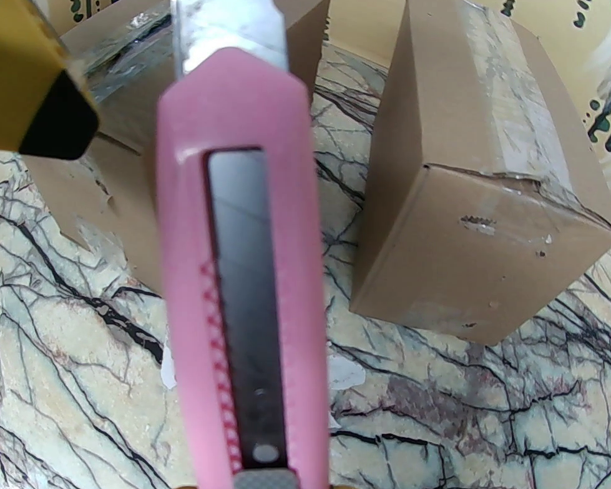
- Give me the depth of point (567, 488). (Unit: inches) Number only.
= 9.8
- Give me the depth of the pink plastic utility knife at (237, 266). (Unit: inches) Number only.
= 2.5
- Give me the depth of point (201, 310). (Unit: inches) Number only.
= 2.5
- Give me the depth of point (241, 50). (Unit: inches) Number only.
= 2.4
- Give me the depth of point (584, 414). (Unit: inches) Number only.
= 11.3
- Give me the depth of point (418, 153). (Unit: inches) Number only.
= 7.5
